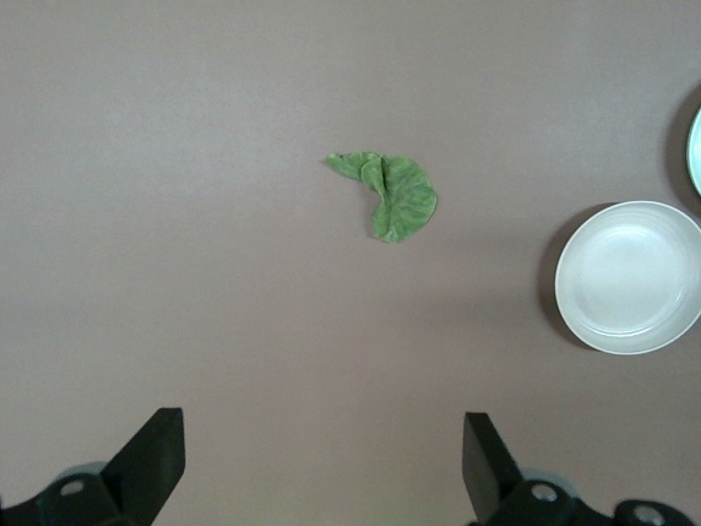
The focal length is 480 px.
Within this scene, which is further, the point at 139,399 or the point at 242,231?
the point at 139,399

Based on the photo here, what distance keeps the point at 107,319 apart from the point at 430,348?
0.435 metres

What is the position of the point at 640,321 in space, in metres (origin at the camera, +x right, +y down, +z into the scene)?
(0.379, 0.077, 0.614)

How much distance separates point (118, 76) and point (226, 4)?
0.161 metres

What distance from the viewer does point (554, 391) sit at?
0.641m

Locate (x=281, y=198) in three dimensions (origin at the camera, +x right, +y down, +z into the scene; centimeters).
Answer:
(-8.8, -8.3, 60.4)

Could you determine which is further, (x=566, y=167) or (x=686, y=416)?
(x=686, y=416)

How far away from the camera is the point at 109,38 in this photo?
1.886 ft

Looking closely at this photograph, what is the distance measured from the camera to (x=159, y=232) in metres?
0.615

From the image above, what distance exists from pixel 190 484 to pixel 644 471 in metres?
0.638

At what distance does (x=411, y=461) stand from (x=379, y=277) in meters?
0.266

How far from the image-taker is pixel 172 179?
603 mm

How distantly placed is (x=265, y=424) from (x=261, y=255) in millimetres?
236

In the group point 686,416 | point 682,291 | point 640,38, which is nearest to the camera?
point 640,38

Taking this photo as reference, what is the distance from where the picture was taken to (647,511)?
96 mm

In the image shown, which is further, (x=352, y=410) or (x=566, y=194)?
(x=352, y=410)

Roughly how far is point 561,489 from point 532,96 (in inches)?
22.19

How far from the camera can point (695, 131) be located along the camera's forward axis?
22.14 inches

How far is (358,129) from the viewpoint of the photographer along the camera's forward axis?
1.928ft

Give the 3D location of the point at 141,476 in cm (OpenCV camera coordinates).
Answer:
(-5.4, 5.5, 12.3)

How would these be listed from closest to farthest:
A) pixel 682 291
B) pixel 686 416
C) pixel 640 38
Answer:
pixel 640 38, pixel 682 291, pixel 686 416

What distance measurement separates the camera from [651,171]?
589 millimetres

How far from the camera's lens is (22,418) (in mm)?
664
